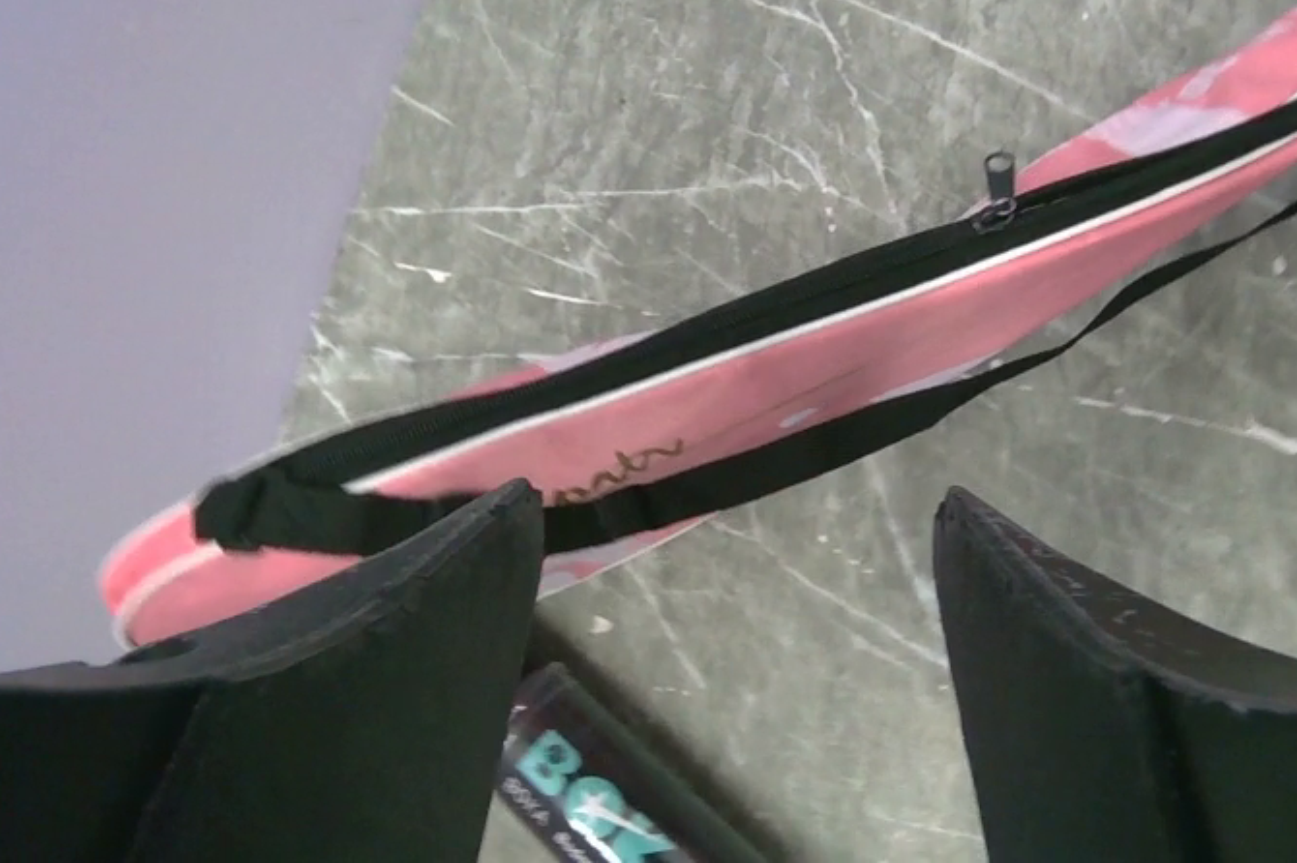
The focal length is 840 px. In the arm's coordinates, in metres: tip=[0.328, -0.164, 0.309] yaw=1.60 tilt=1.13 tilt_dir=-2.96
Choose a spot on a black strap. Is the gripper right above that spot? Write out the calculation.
Black strap: pixel (773, 467)
Going straight down, the gripper lands at: (945, 562)
Gap right in the picture ≈ -0.044 m
Gap up in the picture ≈ 0.030 m
Picture right, in the arm's axes = (cos(yaw), sin(yaw)) = (cos(1.60), sin(1.60)) = (-0.029, 1.000)
Picture up, in the arm's axes = (-sin(yaw), cos(yaw)) = (-1.000, -0.029)
Move = gap right * picture right + gap up * picture up = -0.044 * (-0.029, 1.000) + 0.030 * (-1.000, -0.029) = (-0.029, -0.045) m
New position = tip + move = (0.328, -0.164) + (-0.029, -0.045) = (0.299, -0.209) m
Distance to move = sqrt((-0.029)^2 + (-0.045)^2) = 0.054 m
Lined up (within 0.02 m)? 0.054 >= 0.02, so no
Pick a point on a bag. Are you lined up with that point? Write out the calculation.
Bag: pixel (676, 422)
Going straight down, the gripper lands at: (945, 562)
Gap right in the picture ≈ -0.057 m
Gap up in the picture ≈ 0.036 m
Picture right, in the arm's axes = (cos(yaw), sin(yaw)) = (cos(1.60), sin(1.60)) = (-0.029, 1.000)
Picture up, in the arm's axes = (-sin(yaw), cos(yaw)) = (-1.000, -0.029)
Move = gap right * picture right + gap up * picture up = -0.057 * (-0.029, 1.000) + 0.036 * (-1.000, -0.029) = (-0.034, -0.058) m
New position = tip + move = (0.328, -0.164) + (-0.034, -0.058) = (0.294, -0.222) m
Distance to move = sqrt((-0.034)^2 + (-0.058)^2) = 0.067 m
Lined up (within 0.02 m)? 0.067 >= 0.02, so no
